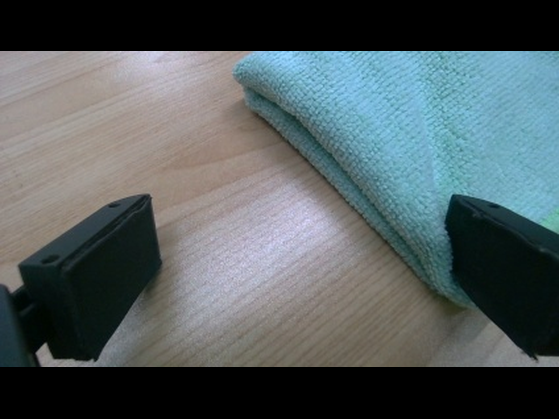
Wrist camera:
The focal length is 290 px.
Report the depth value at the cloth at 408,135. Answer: 89 mm
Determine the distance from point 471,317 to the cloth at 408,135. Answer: 63 mm
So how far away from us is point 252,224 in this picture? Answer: 102 mm
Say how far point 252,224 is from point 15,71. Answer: 127 mm
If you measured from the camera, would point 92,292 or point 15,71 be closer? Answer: point 92,292
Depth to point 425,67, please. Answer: 98 mm
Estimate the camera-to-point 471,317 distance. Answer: 93 mm
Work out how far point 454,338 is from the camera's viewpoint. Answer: 90 mm
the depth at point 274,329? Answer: 89 mm
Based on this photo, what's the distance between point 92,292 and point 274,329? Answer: 51 mm
